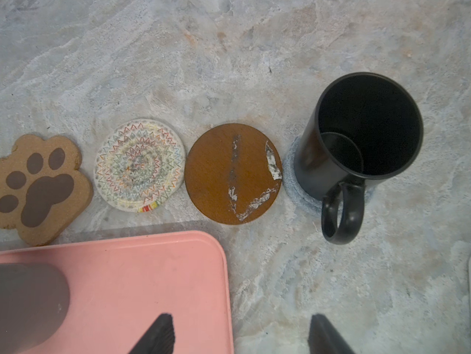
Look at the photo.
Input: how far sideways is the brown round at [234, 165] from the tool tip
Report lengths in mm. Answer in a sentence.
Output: That's 5 mm to the left.
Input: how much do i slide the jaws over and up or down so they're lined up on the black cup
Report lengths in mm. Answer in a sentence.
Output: Adjust 131 mm to the right and 11 mm up.
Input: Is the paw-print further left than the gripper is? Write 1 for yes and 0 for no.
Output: 1
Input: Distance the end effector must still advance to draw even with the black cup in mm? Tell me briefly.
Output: Estimated 192 mm.
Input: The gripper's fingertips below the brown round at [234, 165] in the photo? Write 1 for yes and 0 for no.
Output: 1.
